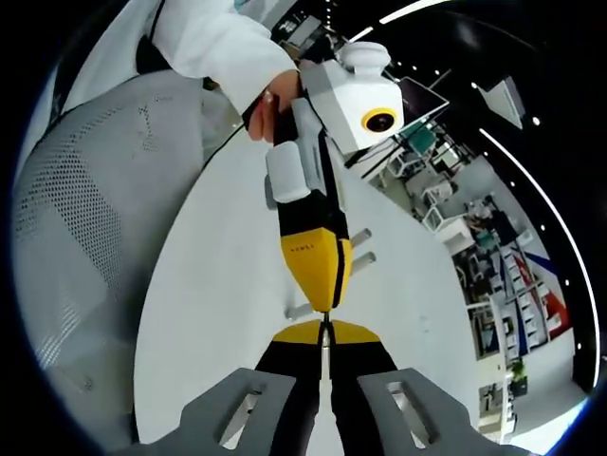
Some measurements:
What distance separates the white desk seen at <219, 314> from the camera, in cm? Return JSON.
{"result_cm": 19.7}
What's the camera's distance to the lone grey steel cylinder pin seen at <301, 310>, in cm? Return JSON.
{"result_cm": 24.5}
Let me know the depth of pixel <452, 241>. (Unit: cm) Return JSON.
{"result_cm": 307.9}
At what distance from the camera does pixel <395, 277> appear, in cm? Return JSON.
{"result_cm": 46.1}
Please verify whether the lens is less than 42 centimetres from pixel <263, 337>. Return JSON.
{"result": true}
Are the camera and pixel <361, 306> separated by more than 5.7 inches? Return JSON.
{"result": true}
